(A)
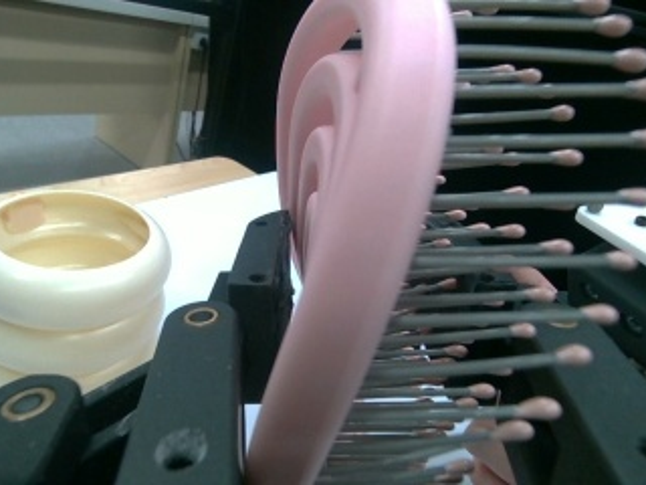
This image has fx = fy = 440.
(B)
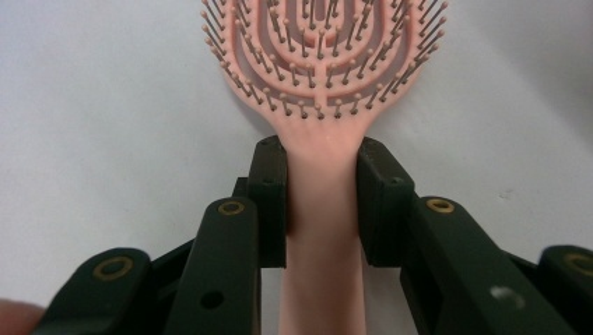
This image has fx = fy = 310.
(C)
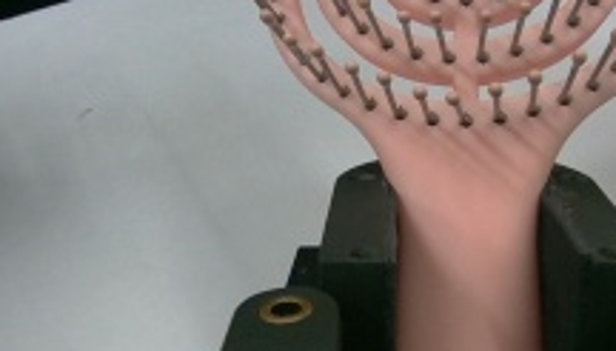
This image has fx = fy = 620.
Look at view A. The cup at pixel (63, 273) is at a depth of 7.8 inches.
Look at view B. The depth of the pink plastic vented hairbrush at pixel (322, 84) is 3.6 inches.
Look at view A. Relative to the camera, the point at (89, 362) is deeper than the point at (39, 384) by 6.5 inches.
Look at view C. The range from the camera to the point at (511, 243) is 3.1 inches.
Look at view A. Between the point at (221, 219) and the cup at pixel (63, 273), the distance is 11.0 inches.
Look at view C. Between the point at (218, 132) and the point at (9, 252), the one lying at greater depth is the point at (218, 132).
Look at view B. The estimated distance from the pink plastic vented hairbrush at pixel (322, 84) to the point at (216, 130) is 1.8 inches.
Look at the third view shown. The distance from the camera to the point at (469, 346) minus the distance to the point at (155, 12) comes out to -13.7 inches.
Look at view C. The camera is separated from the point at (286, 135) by 11.8 inches.
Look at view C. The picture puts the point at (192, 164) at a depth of 11.7 inches.
